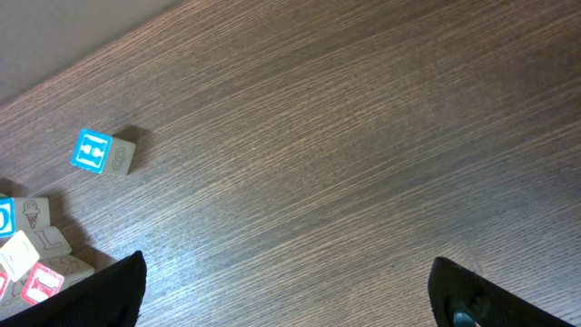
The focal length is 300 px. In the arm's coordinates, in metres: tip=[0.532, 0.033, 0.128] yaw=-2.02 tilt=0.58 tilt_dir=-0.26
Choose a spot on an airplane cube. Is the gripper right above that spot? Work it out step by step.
Airplane cube: pixel (51, 245)
Spot straight below the gripper: (310, 233)
Offset right in the image ≈ -0.214 m
Offset up in the image ≈ -0.013 m
Image right, in the arm's axes = (cos(yaw), sin(yaw)) = (cos(-2.02), sin(-2.02)) = (-0.434, -0.901)
Image up, in the arm's axes = (-sin(yaw), cos(yaw)) = (0.901, -0.434)
Move = offset right * image right + offset up * image up = -0.214 * (-0.434, -0.901) + (-0.013) * (0.901, -0.434) = (0.081, 0.198) m
Goal = tip + move = (0.532, 0.033) + (0.081, 0.198) = (0.613, 0.231) m
Distance to move = sqrt(0.081^2 + 0.198^2) = 0.214 m
Lined up (within 0.02 m)? 0.214 >= 0.02, so no
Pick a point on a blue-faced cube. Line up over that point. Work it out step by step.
Blue-faced cube: pixel (103, 153)
Spot straight below the gripper: (310, 233)
Offset right in the image ≈ -0.159 m
Offset up in the image ≈ 0.060 m
Image right, in the arm's axes = (cos(yaw), sin(yaw)) = (cos(-2.02), sin(-2.02)) = (-0.434, -0.901)
Image up, in the arm's axes = (-sin(yaw), cos(yaw)) = (0.901, -0.434)
Move = offset right * image right + offset up * image up = -0.159 * (-0.434, -0.901) + 0.060 * (0.901, -0.434) = (0.123, 0.117) m
Goal = tip + move = (0.532, 0.033) + (0.123, 0.117) = (0.655, 0.150) m
Distance to move = sqrt(0.123^2 + 0.117^2) = 0.170 m
Lined up to begin with (within 0.02 m)? 0.170 >= 0.02, so no
